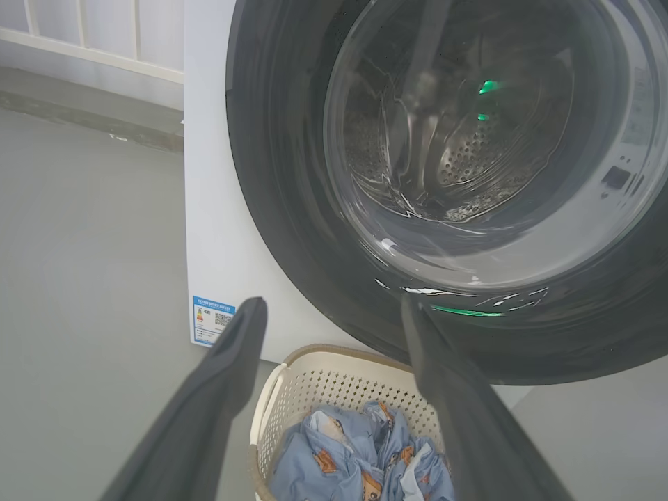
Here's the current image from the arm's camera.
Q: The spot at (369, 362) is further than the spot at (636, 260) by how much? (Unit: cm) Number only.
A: 15.8
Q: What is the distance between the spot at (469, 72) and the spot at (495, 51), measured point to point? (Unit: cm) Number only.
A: 2.9
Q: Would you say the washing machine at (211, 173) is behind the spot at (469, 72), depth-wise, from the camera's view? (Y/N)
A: Y
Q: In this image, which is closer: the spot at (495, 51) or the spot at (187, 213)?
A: spot at (495, 51)
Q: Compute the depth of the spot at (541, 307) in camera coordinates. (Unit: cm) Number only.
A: 40.1
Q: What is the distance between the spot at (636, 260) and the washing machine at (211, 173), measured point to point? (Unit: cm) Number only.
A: 47.8
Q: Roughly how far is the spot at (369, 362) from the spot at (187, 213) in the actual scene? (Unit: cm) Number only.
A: 32.6
